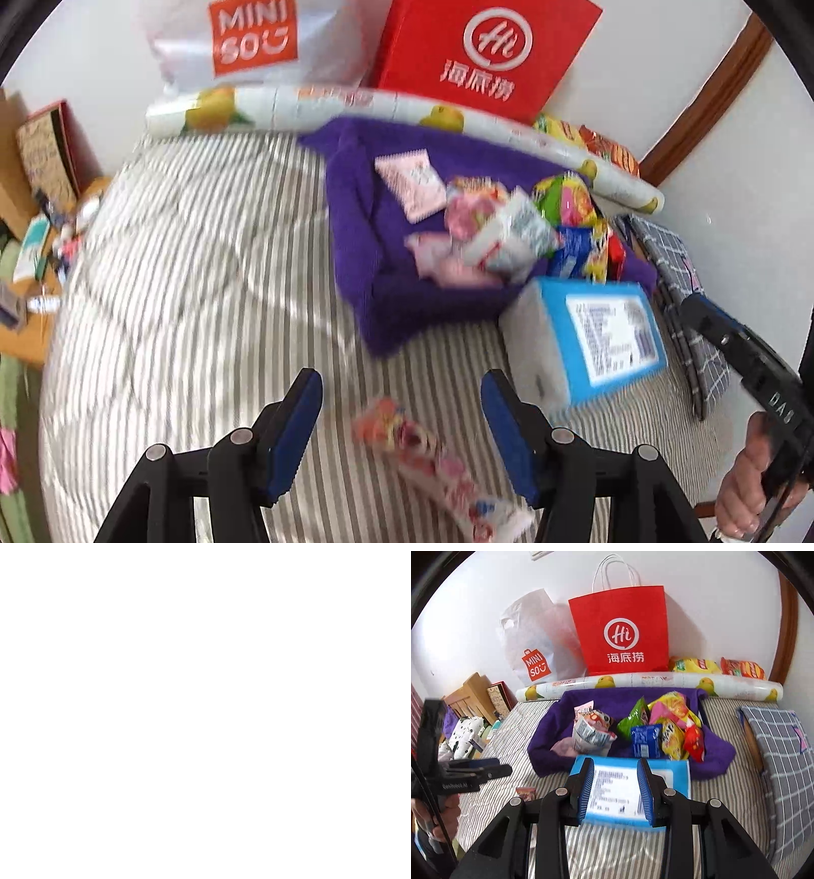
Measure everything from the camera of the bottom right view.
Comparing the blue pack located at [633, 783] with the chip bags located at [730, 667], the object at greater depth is the chip bags.
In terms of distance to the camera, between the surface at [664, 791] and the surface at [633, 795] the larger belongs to the surface at [633, 795].
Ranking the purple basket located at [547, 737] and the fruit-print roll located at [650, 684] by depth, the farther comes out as the fruit-print roll.
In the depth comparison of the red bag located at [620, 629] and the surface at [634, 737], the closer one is the surface at [634, 737].
